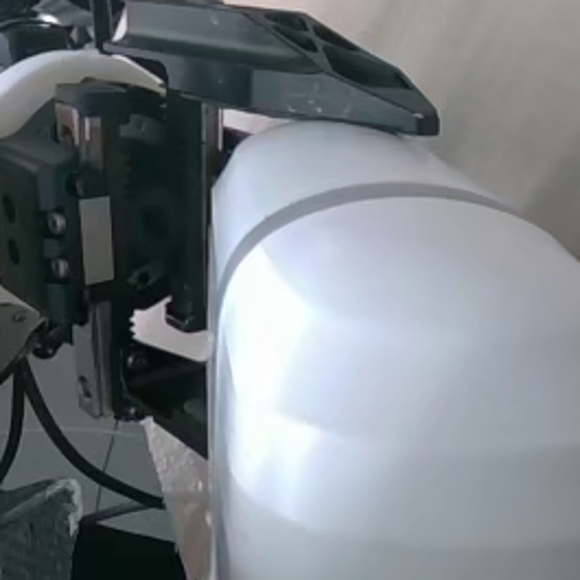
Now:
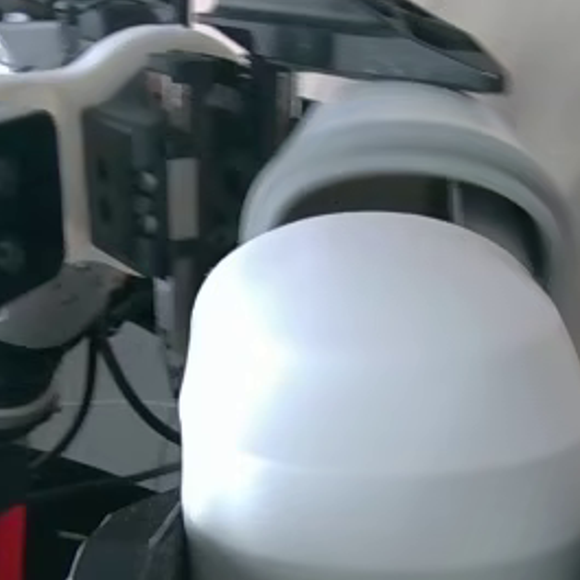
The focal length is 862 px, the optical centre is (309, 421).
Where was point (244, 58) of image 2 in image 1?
[162, 88]
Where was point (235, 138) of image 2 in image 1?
[153, 175]
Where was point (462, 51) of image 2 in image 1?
[390, 88]
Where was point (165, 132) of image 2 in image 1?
[75, 169]
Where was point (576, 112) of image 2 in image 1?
[513, 150]
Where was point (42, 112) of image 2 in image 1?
out of view
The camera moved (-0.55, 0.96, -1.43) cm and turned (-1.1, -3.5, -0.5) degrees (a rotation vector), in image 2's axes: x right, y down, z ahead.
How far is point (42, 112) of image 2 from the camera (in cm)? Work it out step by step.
In image 1: out of view, so can't triangulate
Depth ≈ 18.9 cm
